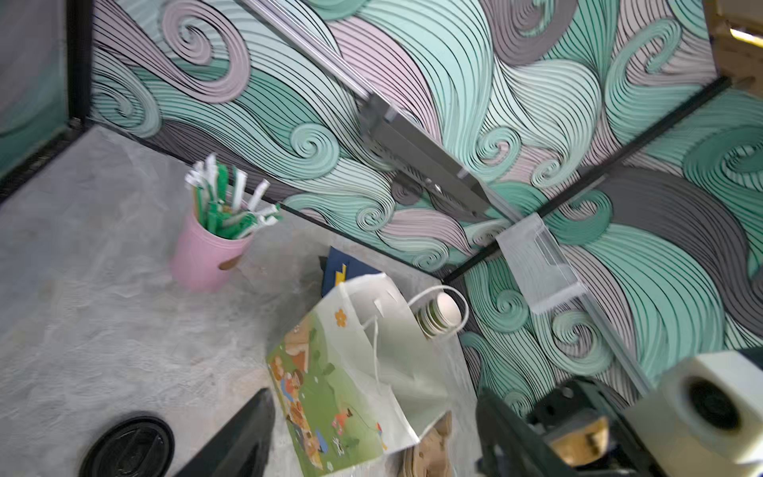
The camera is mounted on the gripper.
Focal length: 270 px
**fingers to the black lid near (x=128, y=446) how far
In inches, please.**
16.8

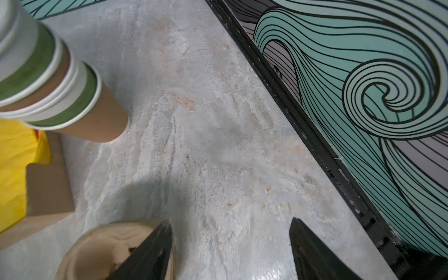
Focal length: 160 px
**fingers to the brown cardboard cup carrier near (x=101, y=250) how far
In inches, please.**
6.7

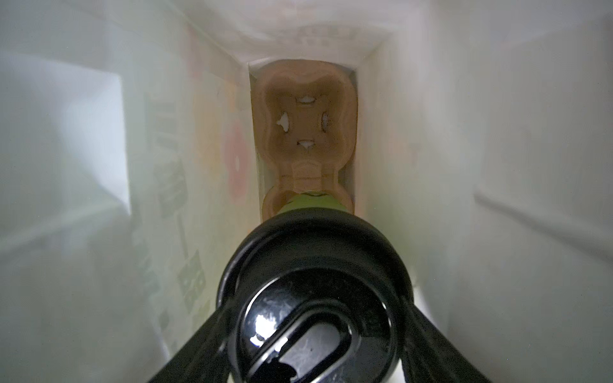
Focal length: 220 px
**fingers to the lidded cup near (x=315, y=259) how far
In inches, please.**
1.3

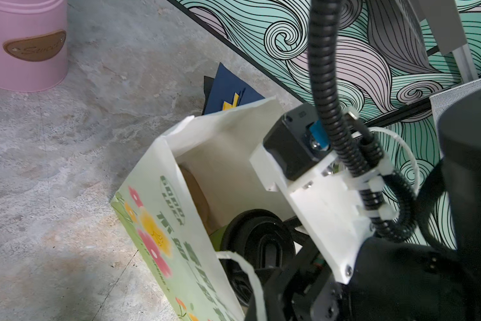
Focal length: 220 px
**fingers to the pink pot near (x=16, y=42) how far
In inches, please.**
12.6

